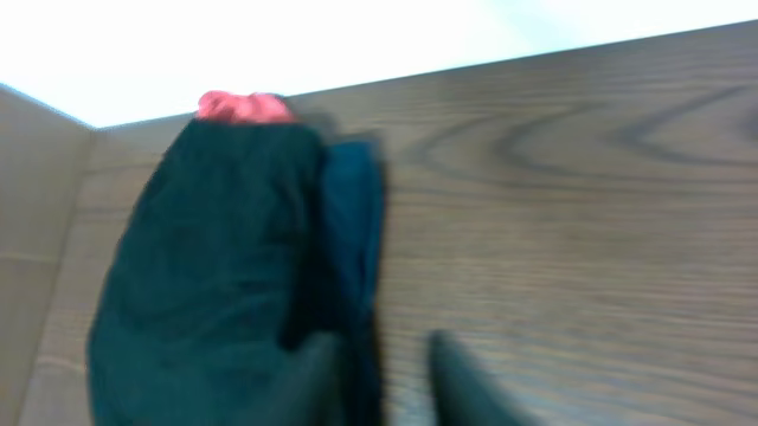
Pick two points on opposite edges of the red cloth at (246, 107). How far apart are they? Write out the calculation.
Physical span ≈ 11.7 cm
Edges: (199, 105), (289, 110)
Apparent span = √((289 − 199)² + (110 − 105)²) = 90 px
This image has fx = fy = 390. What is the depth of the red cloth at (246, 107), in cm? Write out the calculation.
Depth = focal length × physical span ÷ apparent span = 390 × 11.7 ÷ 90 = 50.7 cm
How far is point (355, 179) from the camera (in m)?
0.38
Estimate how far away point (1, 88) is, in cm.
49.4
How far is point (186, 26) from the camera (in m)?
0.37
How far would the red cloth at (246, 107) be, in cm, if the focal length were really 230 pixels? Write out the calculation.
Depth = focal length × physical span ÷ apparent span = 230 × 11.7 ÷ 90 = 29.9 cm
